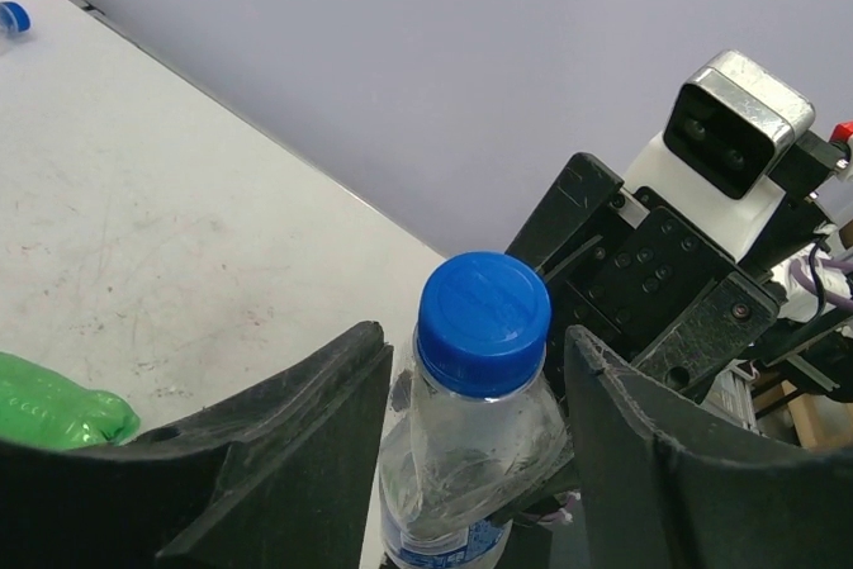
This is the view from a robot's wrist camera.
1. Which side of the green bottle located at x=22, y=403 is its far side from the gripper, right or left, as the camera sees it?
Left
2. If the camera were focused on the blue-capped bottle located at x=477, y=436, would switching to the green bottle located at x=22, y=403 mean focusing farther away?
Yes
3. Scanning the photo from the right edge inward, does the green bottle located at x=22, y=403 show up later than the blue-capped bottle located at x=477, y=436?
Yes
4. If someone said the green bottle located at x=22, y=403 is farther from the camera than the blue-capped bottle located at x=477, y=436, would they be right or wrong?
Right
